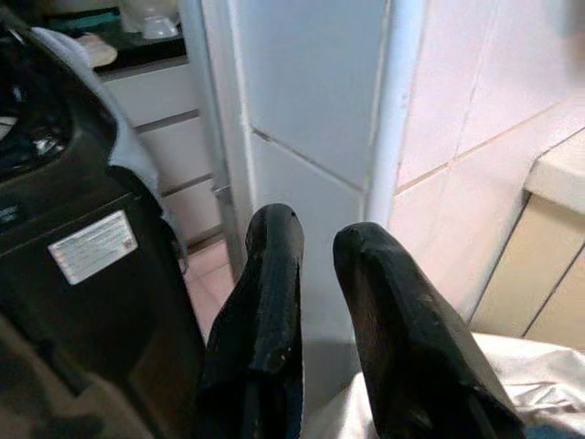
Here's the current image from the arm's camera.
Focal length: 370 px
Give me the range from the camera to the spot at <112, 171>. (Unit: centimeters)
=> 33.2 cm.
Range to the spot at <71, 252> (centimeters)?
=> 32.5 cm.
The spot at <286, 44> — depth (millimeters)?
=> 227 mm.
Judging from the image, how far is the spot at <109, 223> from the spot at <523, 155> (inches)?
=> 14.3 in.
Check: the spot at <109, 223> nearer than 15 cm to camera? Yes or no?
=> No.
